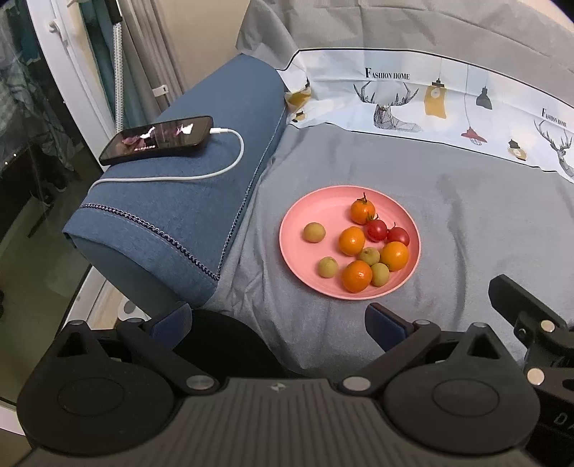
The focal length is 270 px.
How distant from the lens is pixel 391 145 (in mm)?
517

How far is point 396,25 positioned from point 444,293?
63.4 cm

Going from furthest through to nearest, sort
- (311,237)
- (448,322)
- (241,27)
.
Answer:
(241,27)
(311,237)
(448,322)

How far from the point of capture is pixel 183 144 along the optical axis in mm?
291

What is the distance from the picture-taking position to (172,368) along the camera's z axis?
0.065 m

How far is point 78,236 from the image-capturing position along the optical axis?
0.232 metres

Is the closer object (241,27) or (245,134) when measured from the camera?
(245,134)

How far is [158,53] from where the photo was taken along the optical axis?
714 millimetres

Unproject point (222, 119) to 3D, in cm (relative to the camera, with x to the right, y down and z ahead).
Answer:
(-8.9, -18.4, 37.3)

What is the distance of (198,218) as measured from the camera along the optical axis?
28.7 centimetres

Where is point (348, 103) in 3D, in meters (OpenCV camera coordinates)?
(0.179, -0.360, 0.624)

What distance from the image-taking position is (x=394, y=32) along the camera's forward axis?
47.5cm

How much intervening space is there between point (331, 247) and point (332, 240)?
0.041 feet

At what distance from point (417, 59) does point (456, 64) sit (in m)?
0.123

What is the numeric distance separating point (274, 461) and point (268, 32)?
76.9 cm

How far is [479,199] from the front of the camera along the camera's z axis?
1.290ft

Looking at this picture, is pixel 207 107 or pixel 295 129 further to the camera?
pixel 295 129

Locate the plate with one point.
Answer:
(294, 230)
